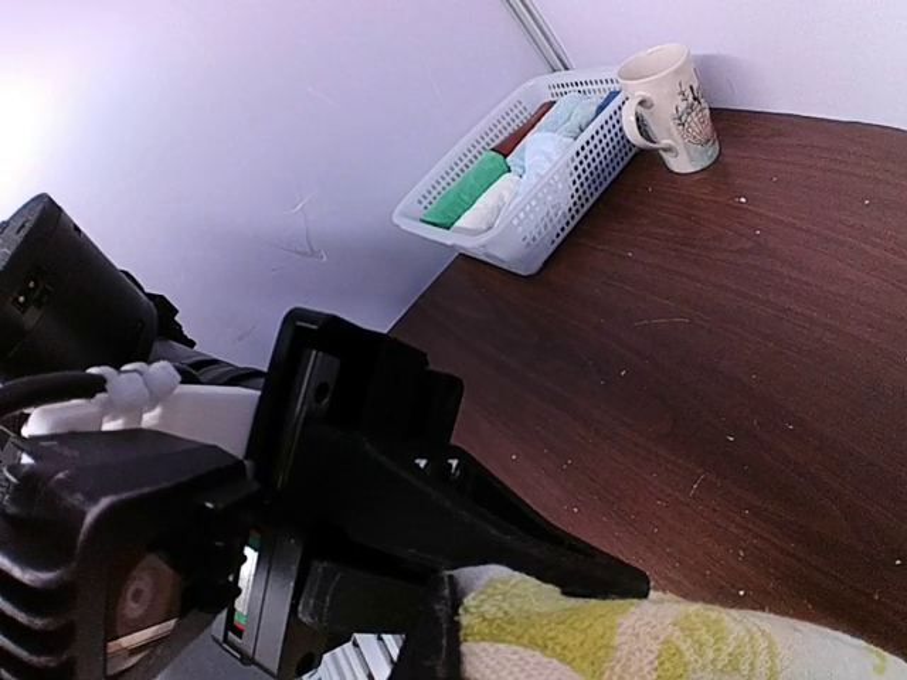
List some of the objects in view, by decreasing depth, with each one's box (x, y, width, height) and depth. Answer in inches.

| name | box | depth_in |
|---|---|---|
| dark red towel | [492, 102, 62, 55] | 26.3 |
| green rolled towel | [421, 150, 89, 80] | 25.9 |
| white rolled towel | [451, 173, 71, 62] | 24.7 |
| light blue towel | [507, 92, 95, 85] | 24.4 |
| light blue towel | [500, 132, 74, 88] | 21.2 |
| white plastic basket | [393, 69, 243, 206] | 20.6 |
| white mug | [618, 44, 102, 130] | 17.9 |

